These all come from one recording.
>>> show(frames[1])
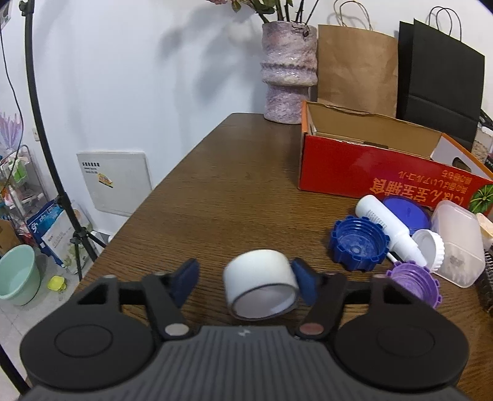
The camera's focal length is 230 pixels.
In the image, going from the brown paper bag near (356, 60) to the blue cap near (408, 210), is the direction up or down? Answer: down
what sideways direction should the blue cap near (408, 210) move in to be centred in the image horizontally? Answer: left
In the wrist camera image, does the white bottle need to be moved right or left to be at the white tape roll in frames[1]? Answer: left
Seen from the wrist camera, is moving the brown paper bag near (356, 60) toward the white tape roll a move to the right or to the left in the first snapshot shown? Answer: left
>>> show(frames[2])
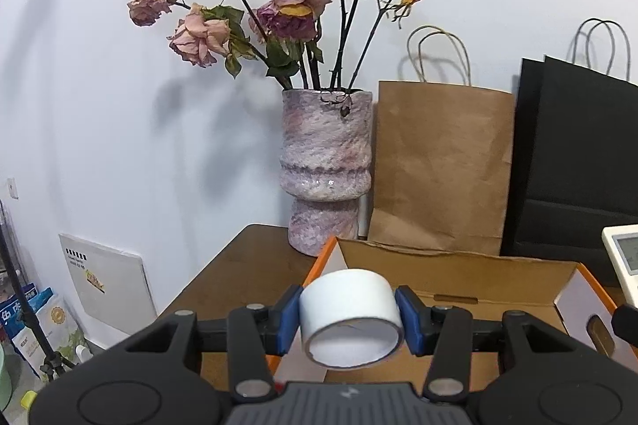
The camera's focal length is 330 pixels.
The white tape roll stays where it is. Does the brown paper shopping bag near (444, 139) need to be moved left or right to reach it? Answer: left
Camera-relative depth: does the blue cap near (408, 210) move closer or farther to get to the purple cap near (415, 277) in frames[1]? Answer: closer
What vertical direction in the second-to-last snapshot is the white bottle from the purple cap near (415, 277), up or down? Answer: up
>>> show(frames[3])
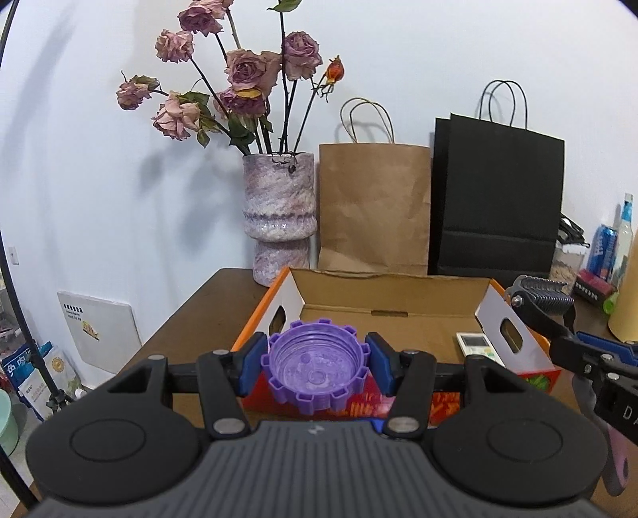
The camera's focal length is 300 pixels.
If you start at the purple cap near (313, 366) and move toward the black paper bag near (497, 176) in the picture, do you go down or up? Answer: up
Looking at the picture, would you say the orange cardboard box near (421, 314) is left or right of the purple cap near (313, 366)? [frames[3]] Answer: right
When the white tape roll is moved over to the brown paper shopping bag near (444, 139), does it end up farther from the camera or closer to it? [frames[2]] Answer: farther
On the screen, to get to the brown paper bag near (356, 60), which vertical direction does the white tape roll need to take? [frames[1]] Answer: up
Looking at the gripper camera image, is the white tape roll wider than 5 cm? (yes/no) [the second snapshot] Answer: no
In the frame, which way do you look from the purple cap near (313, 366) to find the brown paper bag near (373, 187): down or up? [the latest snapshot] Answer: up
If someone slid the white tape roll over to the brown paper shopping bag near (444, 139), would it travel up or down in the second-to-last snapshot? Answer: up
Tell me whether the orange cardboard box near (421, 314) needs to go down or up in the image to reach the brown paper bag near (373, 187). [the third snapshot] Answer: up
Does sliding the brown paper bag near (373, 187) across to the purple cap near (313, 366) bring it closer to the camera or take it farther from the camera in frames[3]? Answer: closer
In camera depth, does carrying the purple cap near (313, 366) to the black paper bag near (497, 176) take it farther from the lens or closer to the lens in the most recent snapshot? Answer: farther
